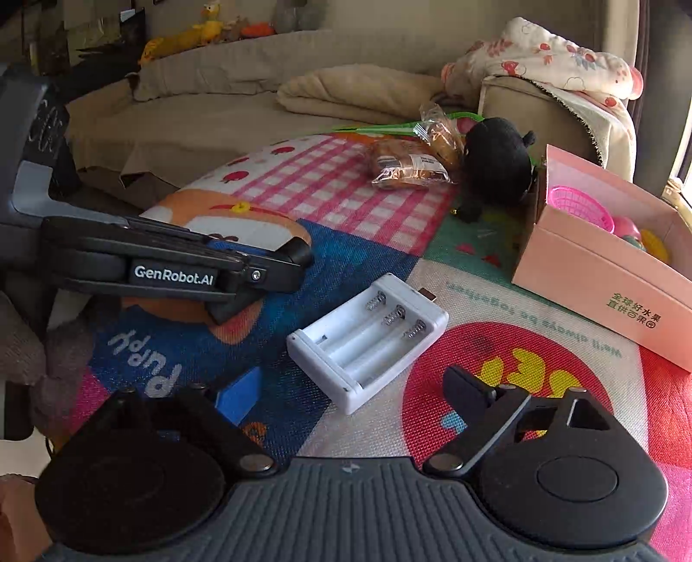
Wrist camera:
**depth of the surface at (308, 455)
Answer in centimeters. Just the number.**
13

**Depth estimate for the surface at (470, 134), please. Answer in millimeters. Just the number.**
286

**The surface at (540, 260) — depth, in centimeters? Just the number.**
19

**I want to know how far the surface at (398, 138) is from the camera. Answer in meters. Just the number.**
0.43

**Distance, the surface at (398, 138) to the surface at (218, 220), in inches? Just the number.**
12

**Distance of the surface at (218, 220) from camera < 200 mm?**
No

